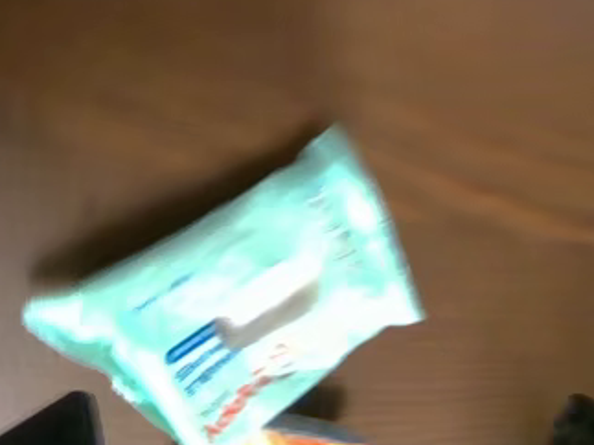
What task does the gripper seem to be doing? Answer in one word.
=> Grasping
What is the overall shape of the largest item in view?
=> Roughly rectangular and puffy
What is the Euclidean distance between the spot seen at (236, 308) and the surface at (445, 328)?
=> 13.1 centimeters
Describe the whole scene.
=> A shiny pale mint-green packet with blue and red-orange printing lies at an angle on a brown, wood-like surface. Part of an orange and grey item shows below it at the bottom edge. Dark, blurry shapes that look like gripper tips appear in the two lower corners.
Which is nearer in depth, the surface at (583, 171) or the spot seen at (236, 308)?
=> the spot seen at (236, 308)
